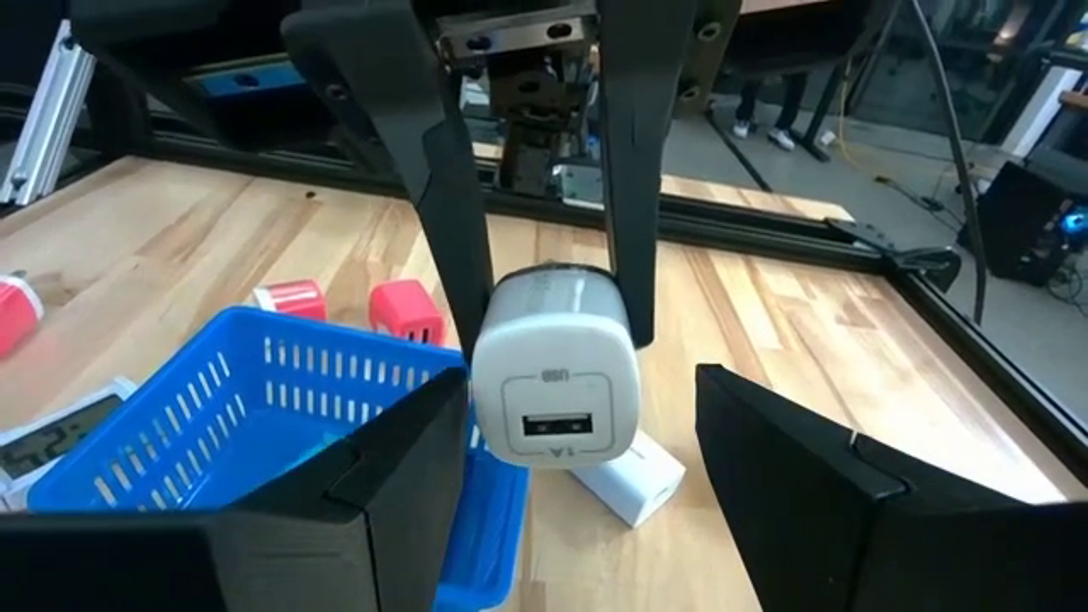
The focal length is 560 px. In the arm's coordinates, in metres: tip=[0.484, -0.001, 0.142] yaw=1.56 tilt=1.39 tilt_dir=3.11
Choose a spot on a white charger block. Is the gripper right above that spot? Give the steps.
White charger block: pixel (633, 481)
Where the gripper would land: (595, 394)
Error right in the image ≈ 0.048 m
Error up in the image ≈ 0.093 m (measured in the arm's xy plane; from this camera angle, the point appears below the landing spot)
Image right, in the arm's axes = (cos(yaw), sin(yaw)) = (cos(1.56), sin(1.56)) = (0.011, 1.000)
Image up, in the arm's axes = (-sin(yaw), cos(yaw)) = (-1.000, 0.011)
Move = error right · image right + error up · image up = 0.048 · (0.011, 1.000) + 0.093 · (-1.000, 0.011) = (-0.092, 0.049) m
Target = tip + move = (0.484, -0.001) + (-0.092, 0.049) = (0.392, 0.048) m
Length of the move = √((-0.092)² + 0.049²) = 0.104 m
Lined up (within 0.02 m)? 0.104 ≥ 0.02, so no
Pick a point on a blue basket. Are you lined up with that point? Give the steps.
Blue basket: pixel (277, 381)
Where the gripper would land: (595, 394)
Error right in the image ≈ -0.127 m
Error up in the image ≈ 0.127 m
Image right, in the arm's axes = (cos(yaw), sin(yaw)) = (cos(1.56), sin(1.56)) = (0.011, 1.000)
Image up, in the arm's axes = (-sin(yaw), cos(yaw)) = (-1.000, 0.011)
Move = error right · image right + error up · image up = -0.127 · (0.011, 1.000) + 0.127 · (-1.000, 0.011) = (-0.128, -0.126) m
Target = tip + move = (0.484, -0.001) + (-0.128, -0.126) = (0.356, -0.127) m
Length of the move = √((-0.128)² + (-0.126)²) = 0.180 m
Lined up (within 0.02 m)? 0.180 ≥ 0.02, so no
